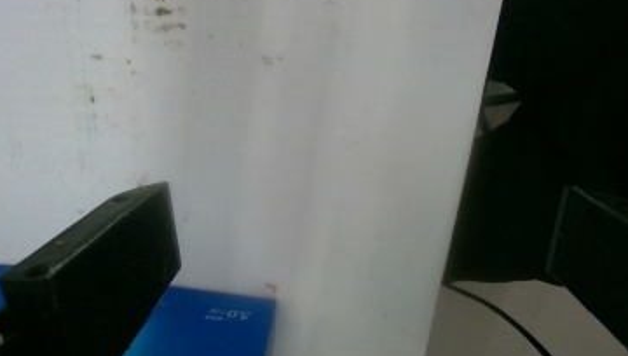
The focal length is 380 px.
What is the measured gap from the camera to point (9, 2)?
275mm

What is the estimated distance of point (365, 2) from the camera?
265mm

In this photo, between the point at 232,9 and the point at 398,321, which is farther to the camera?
the point at 398,321

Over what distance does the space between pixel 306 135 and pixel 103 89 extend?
155 mm

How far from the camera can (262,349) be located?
10.52 inches

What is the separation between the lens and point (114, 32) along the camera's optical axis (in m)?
0.28

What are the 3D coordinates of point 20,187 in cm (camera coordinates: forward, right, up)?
(31.2, -23.8, -0.8)

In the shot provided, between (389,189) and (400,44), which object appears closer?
(400,44)

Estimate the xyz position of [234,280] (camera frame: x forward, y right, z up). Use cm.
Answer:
(32.6, -6.8, -8.8)

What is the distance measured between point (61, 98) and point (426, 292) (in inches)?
13.03

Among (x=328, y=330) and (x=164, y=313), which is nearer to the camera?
(x=164, y=313)

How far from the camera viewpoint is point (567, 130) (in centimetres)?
36.3

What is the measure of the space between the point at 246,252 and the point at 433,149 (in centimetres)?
17.3

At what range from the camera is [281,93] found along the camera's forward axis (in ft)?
0.93

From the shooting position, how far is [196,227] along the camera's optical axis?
1.032 feet

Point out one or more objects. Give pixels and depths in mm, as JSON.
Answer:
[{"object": "box", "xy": [191, 341], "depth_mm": 267}]

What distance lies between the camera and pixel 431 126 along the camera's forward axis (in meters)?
0.29

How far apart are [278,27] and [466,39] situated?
135 millimetres
